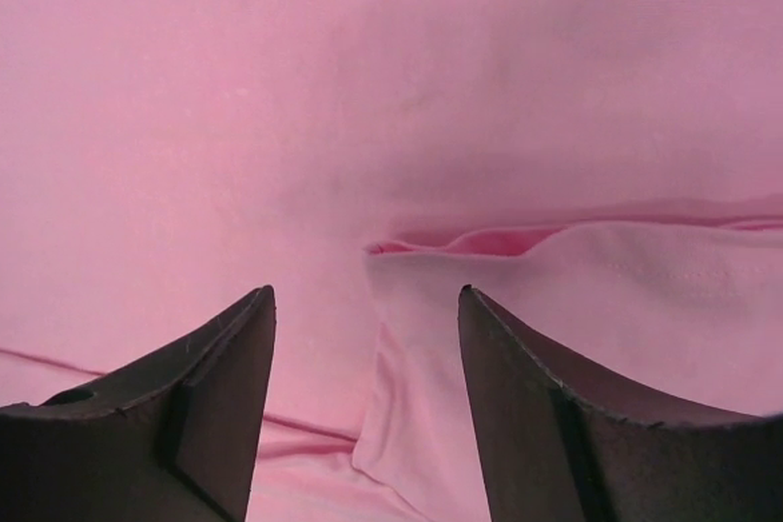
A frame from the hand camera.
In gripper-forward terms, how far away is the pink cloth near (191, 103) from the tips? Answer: 8.9 cm
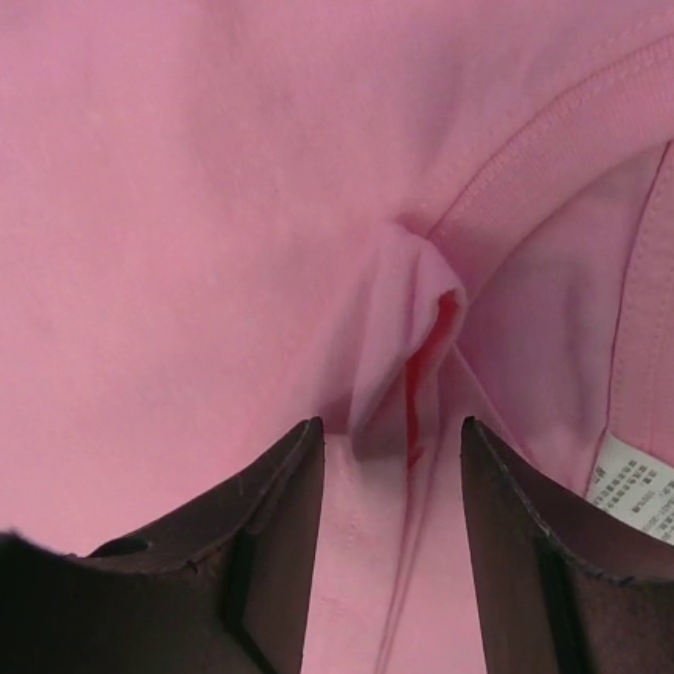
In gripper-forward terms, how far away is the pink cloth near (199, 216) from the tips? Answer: 3.9 cm
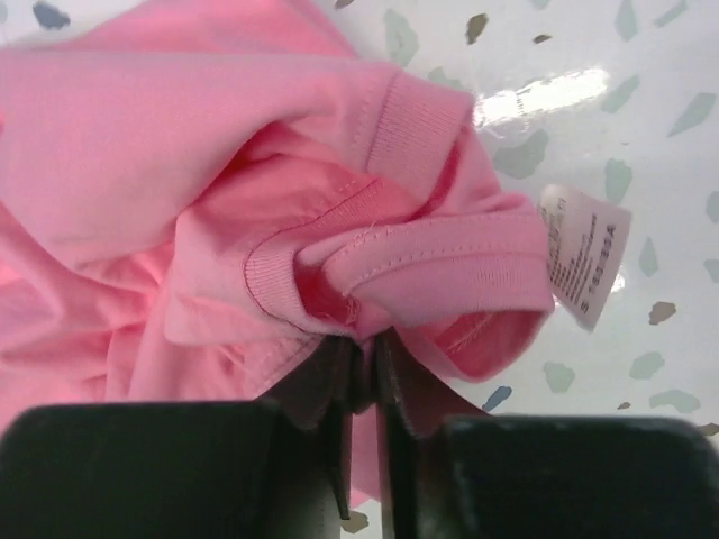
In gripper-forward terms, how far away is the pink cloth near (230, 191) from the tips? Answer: 3.5 cm
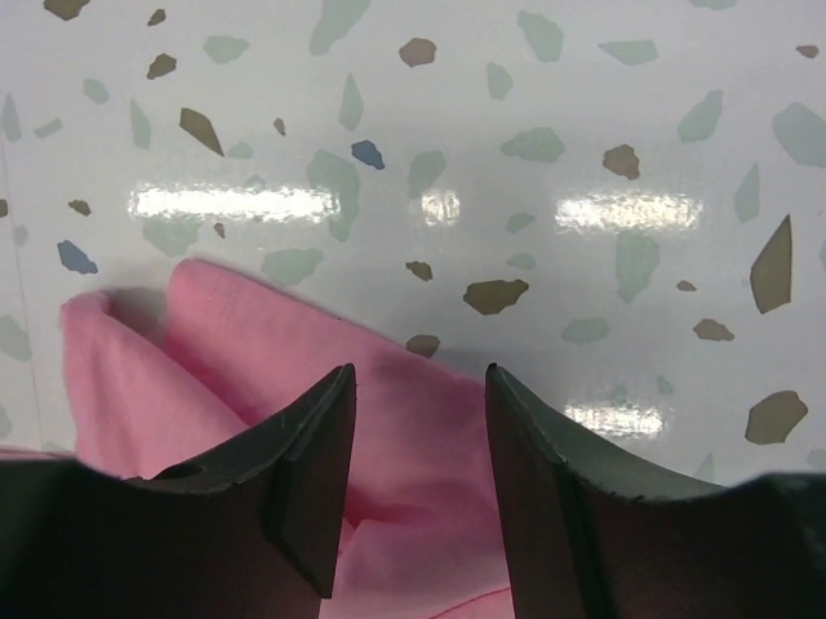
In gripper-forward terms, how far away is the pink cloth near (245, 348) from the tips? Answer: 1.8 cm
